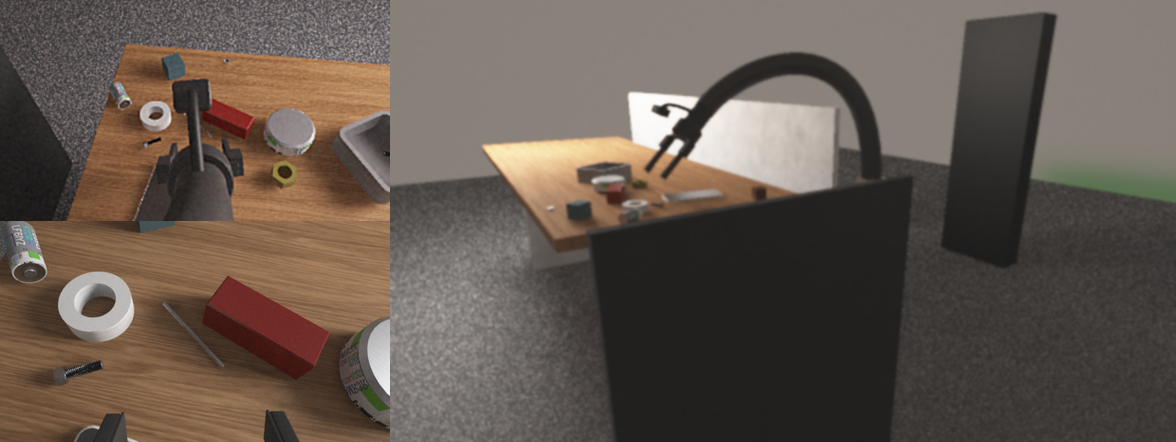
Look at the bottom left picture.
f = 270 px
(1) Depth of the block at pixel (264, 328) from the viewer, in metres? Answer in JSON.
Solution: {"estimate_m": 0.202}
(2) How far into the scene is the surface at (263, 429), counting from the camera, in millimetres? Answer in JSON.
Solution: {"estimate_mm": 202}
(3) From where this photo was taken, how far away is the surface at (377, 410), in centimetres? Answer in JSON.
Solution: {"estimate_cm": 19.4}
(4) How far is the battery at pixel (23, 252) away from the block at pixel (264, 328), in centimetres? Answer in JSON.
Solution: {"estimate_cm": 20.3}
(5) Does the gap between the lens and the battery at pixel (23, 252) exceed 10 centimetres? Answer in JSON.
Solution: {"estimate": true}
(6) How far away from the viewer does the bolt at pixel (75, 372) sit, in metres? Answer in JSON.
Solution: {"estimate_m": 0.201}
